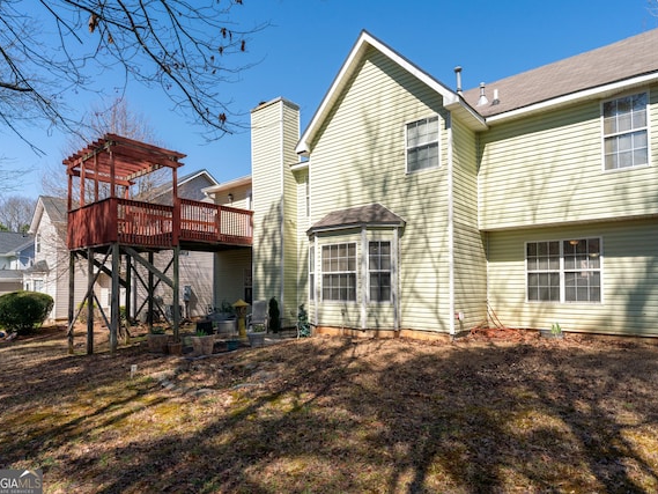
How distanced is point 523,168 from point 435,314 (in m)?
4.48

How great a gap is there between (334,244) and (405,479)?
26.4 feet

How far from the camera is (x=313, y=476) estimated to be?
11.8 ft

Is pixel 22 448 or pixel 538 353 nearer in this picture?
pixel 22 448

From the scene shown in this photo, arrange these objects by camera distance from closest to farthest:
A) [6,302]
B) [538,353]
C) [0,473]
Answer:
[0,473] → [538,353] → [6,302]

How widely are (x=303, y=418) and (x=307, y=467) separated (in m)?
1.27

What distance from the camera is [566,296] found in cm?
996

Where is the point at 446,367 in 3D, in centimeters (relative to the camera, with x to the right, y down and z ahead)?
(217, 221, 719)

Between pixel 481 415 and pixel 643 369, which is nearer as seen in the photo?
pixel 481 415

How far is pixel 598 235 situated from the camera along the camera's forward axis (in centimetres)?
951

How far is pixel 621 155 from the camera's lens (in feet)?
29.1

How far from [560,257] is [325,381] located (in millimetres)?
7252

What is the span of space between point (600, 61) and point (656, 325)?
699 cm

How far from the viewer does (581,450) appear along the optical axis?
3.88m

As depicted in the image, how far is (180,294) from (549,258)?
57.1 ft

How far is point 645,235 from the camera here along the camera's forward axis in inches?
349

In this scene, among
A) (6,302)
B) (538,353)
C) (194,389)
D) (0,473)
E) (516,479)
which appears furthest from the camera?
(6,302)

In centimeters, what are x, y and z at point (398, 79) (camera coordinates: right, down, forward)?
(194, -468, 1096)

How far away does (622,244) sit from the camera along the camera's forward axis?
917 centimetres

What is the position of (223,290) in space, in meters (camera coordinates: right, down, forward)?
(-4.77, 2.00, 18.03)

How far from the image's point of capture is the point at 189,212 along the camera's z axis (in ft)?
42.6

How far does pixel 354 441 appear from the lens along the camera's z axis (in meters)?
4.27
